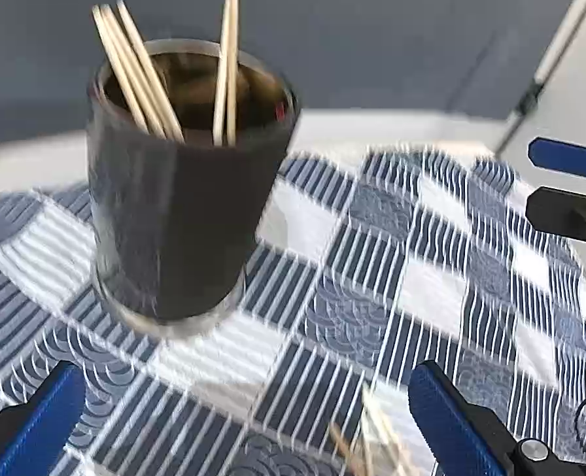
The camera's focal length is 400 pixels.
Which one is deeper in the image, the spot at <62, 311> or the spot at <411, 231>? The spot at <411, 231>, by depth.
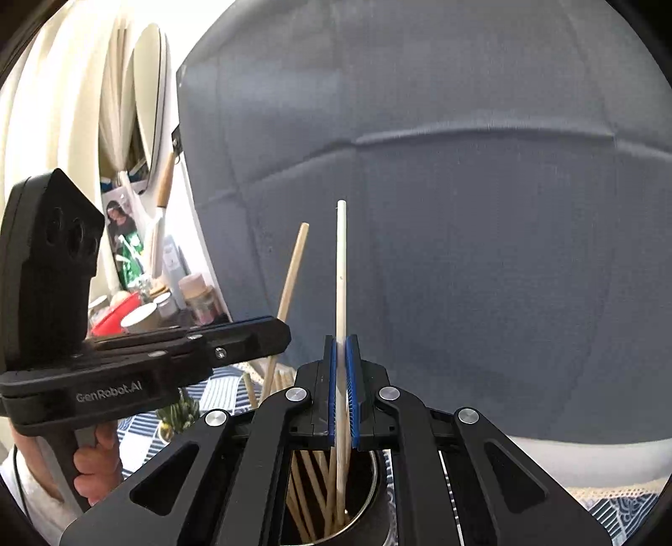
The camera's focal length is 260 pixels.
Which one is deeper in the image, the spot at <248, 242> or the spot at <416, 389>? The spot at <248, 242>, by depth.
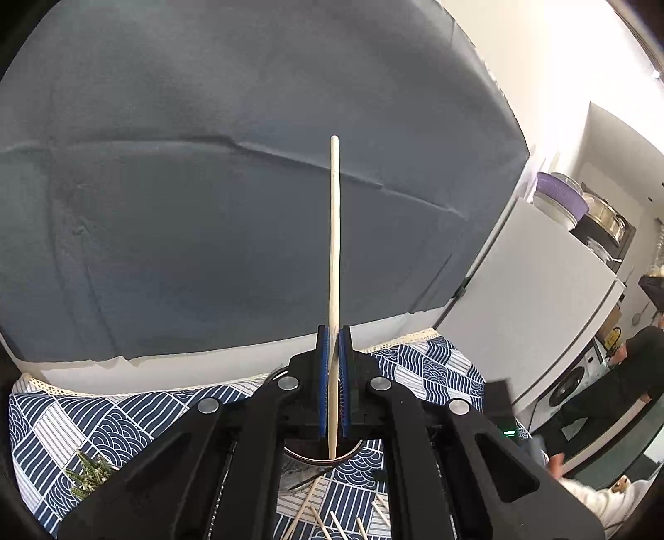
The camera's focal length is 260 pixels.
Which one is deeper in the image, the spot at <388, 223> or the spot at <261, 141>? The spot at <388, 223>, by depth.
